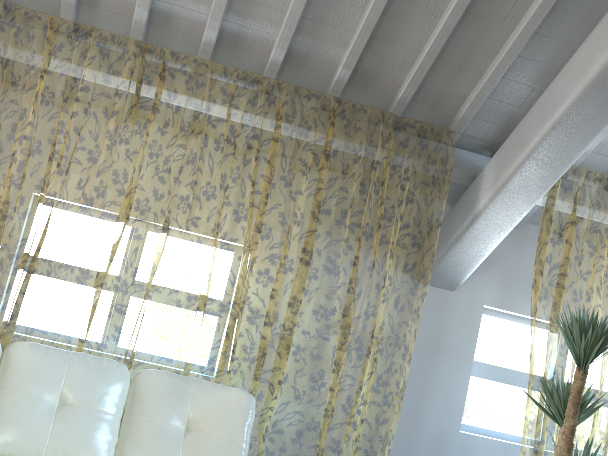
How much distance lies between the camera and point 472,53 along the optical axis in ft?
17.4

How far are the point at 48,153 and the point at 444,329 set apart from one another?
667 centimetres

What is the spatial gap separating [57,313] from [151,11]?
6.26 metres

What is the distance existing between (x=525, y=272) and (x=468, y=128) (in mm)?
1386

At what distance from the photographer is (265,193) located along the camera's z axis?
1589 centimetres

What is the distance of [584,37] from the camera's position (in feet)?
16.7

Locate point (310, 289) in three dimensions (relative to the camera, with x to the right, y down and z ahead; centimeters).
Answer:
(8, 77, 1118)

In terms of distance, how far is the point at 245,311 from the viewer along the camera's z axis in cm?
1073

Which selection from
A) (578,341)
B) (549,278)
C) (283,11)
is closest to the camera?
(578,341)

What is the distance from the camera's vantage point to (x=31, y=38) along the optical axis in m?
11.2

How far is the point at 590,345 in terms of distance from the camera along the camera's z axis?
4515 millimetres

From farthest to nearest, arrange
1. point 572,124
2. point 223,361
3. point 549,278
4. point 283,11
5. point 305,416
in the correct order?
point 223,361, point 549,278, point 305,416, point 283,11, point 572,124

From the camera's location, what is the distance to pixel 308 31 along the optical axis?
5.30 meters

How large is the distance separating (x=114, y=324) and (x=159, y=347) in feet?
2.04

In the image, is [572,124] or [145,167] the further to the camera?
[145,167]

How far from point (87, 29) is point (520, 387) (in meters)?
7.43

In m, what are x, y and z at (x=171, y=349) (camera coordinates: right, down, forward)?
(-1.60, 1.46, 10.82)

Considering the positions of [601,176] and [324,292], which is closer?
[324,292]

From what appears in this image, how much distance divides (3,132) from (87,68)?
1.38m

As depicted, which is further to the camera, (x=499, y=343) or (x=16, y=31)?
(x=16, y=31)

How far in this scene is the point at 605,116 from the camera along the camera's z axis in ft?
15.7

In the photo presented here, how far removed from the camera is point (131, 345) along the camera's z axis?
33.8 ft

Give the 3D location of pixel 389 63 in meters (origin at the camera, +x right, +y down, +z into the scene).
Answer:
(0.53, -1.02, 5.45)
